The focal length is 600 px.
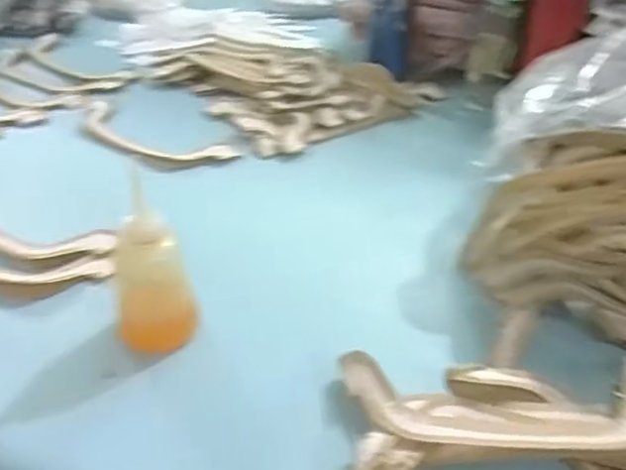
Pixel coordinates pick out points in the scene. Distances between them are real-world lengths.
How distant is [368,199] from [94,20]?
0.743 m

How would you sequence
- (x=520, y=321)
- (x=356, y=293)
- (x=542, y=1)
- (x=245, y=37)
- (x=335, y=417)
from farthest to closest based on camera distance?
1. (x=245, y=37)
2. (x=542, y=1)
3. (x=356, y=293)
4. (x=520, y=321)
5. (x=335, y=417)

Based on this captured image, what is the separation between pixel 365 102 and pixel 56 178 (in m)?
0.437

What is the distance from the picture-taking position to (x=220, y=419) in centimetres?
46.9

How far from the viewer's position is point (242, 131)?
2.682 feet

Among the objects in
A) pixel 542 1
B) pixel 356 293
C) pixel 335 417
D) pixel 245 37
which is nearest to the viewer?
pixel 335 417

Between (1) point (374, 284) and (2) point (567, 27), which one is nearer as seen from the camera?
(1) point (374, 284)

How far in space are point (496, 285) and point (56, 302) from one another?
1.351ft

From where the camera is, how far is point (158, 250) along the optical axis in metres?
0.486

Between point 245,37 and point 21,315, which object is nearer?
point 21,315

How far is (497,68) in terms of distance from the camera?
0.860 m

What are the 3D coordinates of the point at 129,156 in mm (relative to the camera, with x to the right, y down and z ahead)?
(-233, -100, 758)

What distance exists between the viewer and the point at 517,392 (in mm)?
479

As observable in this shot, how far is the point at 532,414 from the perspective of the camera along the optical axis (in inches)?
18.17

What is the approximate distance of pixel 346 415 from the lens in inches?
18.27

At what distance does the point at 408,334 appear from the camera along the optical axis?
1.785 feet

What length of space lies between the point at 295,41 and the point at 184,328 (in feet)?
2.345

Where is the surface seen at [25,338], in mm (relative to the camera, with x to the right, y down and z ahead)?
(-252, 90, 524)

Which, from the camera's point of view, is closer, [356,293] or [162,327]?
[162,327]

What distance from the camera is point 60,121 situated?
830 millimetres

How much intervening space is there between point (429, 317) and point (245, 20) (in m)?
0.760

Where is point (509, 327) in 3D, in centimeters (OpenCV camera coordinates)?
(17.1, 8.0, 52.0)

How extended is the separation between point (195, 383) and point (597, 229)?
383mm
